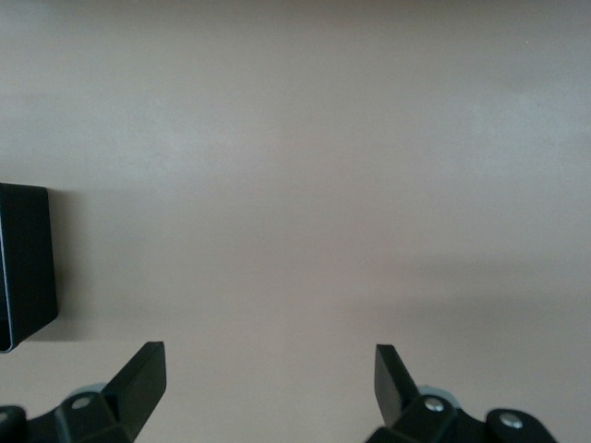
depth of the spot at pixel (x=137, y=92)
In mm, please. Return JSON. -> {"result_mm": 548}
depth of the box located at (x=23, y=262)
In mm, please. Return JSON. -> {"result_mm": 505}
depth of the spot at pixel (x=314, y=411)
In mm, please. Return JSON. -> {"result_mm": 585}
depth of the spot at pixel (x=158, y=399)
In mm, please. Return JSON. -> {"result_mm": 141}
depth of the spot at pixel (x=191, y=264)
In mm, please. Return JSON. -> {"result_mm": 570}
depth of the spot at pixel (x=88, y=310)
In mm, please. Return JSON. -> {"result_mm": 584}
